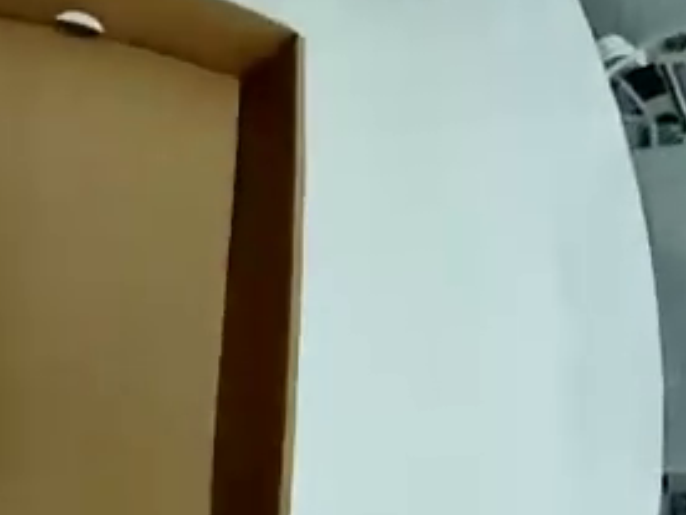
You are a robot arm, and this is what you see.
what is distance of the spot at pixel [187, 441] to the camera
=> 17.1 centimetres
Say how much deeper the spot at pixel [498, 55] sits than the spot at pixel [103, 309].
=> 34.2 centimetres
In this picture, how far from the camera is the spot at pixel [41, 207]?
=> 15.5 centimetres
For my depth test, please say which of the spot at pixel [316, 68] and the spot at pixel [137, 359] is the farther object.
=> the spot at pixel [316, 68]
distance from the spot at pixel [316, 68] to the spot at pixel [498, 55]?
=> 25.0 centimetres
